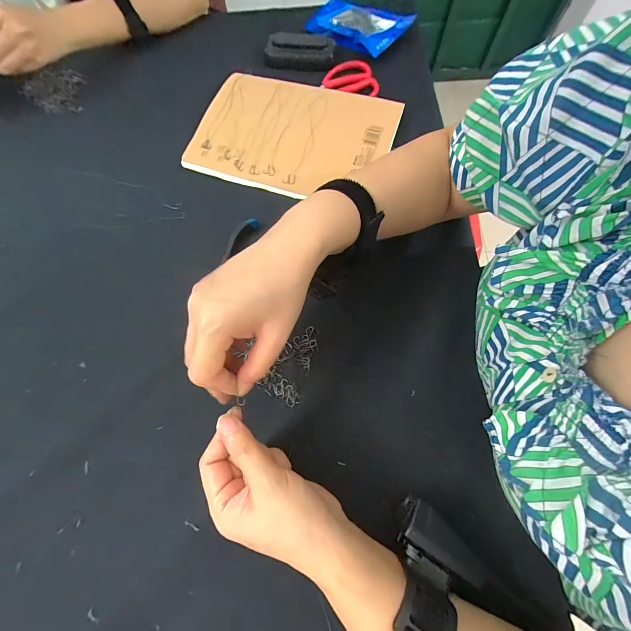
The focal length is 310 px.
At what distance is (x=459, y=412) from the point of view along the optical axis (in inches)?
12.22

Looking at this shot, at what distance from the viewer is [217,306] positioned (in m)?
0.205

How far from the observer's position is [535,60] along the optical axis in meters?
0.239

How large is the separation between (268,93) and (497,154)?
1.157ft

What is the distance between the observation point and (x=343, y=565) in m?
0.206

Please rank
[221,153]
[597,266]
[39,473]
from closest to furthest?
[597,266]
[39,473]
[221,153]

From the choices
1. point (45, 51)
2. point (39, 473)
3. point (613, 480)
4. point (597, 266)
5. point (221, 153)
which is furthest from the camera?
point (45, 51)

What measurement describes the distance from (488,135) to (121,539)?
0.457 meters

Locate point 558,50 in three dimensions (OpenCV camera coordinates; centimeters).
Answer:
(18.3, -20.0, 23.5)

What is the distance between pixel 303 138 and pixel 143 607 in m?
0.521

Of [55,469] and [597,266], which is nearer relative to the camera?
[597,266]

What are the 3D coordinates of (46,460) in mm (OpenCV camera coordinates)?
(-257, 138, 298)

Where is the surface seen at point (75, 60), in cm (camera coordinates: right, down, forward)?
(-38.1, -40.5, 48.8)

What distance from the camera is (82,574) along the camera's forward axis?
0.268 m

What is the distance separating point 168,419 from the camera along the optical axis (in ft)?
1.019

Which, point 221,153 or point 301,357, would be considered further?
point 221,153

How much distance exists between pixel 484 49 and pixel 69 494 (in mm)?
2028

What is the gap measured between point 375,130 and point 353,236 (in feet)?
0.810

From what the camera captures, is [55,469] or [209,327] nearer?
[209,327]

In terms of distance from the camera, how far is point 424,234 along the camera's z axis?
349 millimetres

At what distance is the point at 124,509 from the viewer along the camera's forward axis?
28.5cm

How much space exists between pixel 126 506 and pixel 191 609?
101 millimetres

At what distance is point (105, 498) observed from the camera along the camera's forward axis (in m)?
0.289
